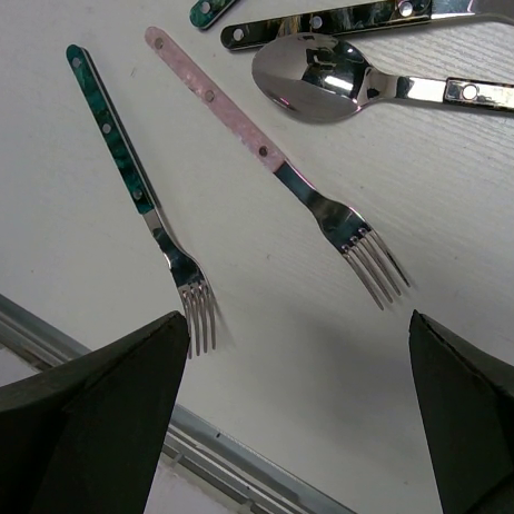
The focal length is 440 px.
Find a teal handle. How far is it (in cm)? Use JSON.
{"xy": [97, 97], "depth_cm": 27.5}
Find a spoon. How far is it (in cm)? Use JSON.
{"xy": [314, 75], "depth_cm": 21.7}
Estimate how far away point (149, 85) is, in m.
0.272
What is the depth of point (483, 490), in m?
0.084
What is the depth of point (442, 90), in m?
0.219
